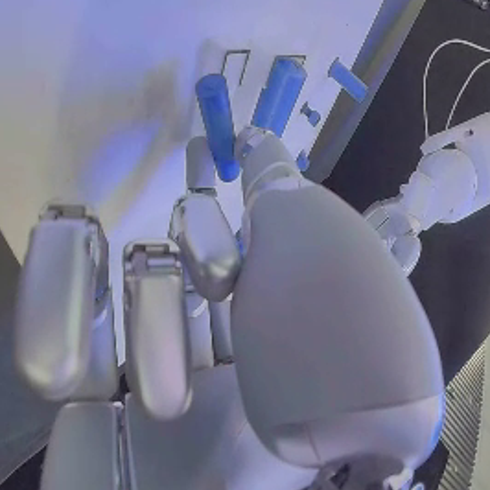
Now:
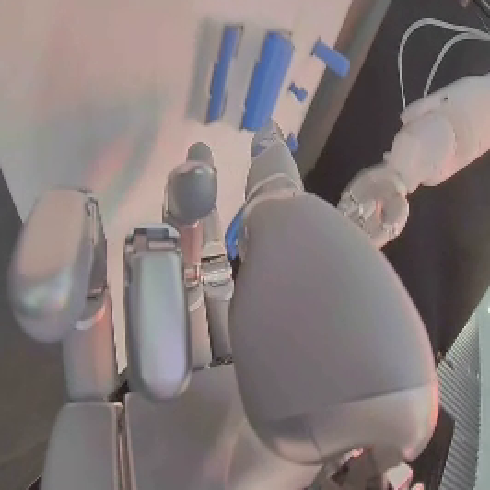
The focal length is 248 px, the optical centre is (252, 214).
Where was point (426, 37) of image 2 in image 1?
[454, 59]
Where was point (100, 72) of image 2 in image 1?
[70, 123]
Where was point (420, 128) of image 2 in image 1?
[441, 162]
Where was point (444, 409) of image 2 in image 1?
[441, 439]
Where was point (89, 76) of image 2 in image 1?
[57, 128]
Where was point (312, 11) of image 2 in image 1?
[329, 32]
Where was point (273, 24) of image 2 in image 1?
[284, 49]
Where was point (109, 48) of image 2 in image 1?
[77, 98]
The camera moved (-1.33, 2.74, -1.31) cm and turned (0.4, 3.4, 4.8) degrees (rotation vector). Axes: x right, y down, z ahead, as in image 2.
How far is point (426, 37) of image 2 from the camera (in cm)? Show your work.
Same point in image 1: (454, 59)
Lens distortion: too large to triangulate
Estimated depth ≈ 54.8 cm
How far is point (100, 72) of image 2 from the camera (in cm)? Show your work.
Same point in image 1: (70, 123)
Lens distortion: too large to triangulate
Estimated depth ≈ 9.0 cm
